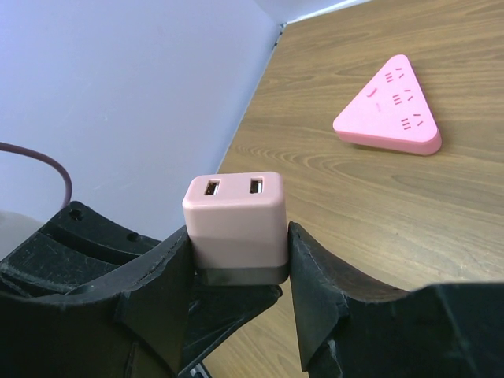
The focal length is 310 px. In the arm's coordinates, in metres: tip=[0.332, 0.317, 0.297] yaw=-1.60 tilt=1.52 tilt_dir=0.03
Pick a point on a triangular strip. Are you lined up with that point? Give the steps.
Triangular strip: at (387, 106)
Spot straight below the gripper: (444, 320)
Offset right in the picture ≈ 0.033 m (measured parallel to the ground, though from here the point appears left of the landing spot)
Offset up in the picture ≈ 0.243 m
Picture right, in the arm's axes = (cos(yaw), sin(yaw)) = (cos(-1.60), sin(-1.60)) = (-0.029, -1.000)
Picture up, in the arm's axes = (-sin(yaw), cos(yaw)) = (1.000, -0.029)
Move = offset right × picture right + offset up × picture up = 0.033 × (-0.029, -1.000) + 0.243 × (1.000, -0.029) = (0.242, -0.040) m
Target = tip + move = (0.332, 0.317) + (0.242, -0.040) = (0.574, 0.277) m
Length of the move = √(0.242² + (-0.040)²) = 0.245 m
Lined up (within 0.02 m)? 0.245 ≥ 0.02, so no
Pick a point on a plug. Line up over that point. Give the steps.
Plug: at (235, 216)
Spot straight below the gripper: (444, 320)
Offset right in the picture ≈ 0.021 m (measured parallel to the ground, though from here the point appears left of the landing spot)
Offset up in the picture ≈ -0.009 m (measured parallel to the ground, though from here the point appears above the landing spot)
Picture right, in the arm's axes = (cos(yaw), sin(yaw)) = (cos(-1.60), sin(-1.60)) = (-0.029, -1.000)
Picture up, in the arm's axes = (-sin(yaw), cos(yaw)) = (1.000, -0.029)
Move = offset right × picture right + offset up × picture up = 0.021 × (-0.029, -1.000) + (-0.009) × (1.000, -0.029) = (-0.010, -0.021) m
Target = tip + move = (0.332, 0.317) + (-0.010, -0.021) = (0.322, 0.296) m
Length of the move = √((-0.010)² + (-0.021)²) = 0.023 m
Lined up before the move (within 0.02 m)? 0.023 ≥ 0.02, so no
